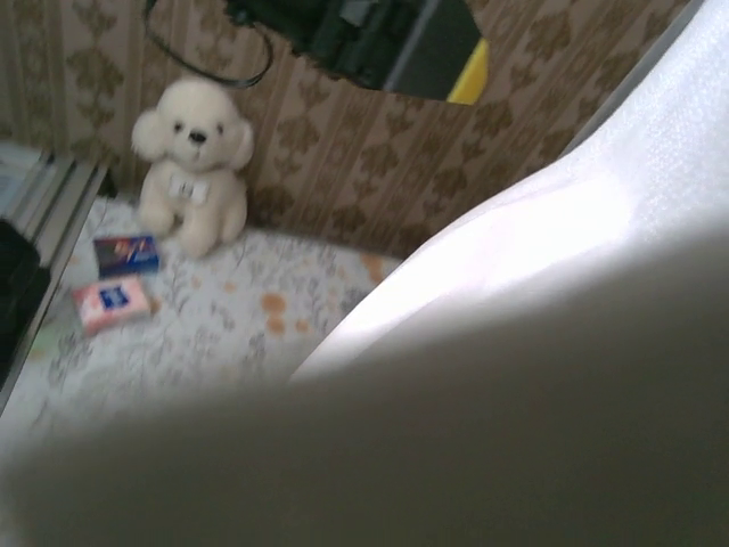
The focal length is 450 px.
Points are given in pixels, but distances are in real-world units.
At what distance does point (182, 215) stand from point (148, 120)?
13.6 cm

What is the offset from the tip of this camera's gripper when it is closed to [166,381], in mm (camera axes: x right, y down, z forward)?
(-240, 93, 433)

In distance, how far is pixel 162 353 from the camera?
54.4 cm

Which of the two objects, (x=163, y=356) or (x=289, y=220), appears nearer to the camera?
(x=163, y=356)

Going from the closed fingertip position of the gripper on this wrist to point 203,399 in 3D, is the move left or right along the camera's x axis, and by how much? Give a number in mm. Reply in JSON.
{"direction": "left", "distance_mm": 198}

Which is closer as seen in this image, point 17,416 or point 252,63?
point 17,416

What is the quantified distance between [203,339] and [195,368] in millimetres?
44

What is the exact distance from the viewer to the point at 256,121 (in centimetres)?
67.1

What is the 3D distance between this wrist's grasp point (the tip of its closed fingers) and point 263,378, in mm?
515

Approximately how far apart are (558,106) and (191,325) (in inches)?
25.37

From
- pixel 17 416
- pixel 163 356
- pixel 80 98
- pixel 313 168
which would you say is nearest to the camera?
pixel 17 416

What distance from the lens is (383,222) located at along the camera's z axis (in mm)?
860

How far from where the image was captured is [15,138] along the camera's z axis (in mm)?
648

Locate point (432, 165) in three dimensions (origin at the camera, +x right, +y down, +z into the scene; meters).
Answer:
(0.111, -0.186, 0.770)

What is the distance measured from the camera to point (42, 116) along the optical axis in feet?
2.057

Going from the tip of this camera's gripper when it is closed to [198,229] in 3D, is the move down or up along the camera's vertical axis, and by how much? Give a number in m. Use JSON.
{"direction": "up", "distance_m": 0.098}

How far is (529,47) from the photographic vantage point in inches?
24.76

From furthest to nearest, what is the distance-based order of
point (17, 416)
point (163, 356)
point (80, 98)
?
point (80, 98) → point (163, 356) → point (17, 416)

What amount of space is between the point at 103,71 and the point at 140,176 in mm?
172

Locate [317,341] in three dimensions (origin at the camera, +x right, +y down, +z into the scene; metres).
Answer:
(-0.074, 0.099, 0.650)

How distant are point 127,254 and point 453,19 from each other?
52.2 cm

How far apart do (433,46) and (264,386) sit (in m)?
0.466

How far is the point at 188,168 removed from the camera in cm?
59.4

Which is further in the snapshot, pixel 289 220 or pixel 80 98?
pixel 289 220

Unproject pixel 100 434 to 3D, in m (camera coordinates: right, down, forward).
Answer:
(-0.280, 0.170, 0.462)

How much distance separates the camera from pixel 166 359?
0.542m

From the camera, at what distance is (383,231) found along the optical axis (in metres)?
0.879
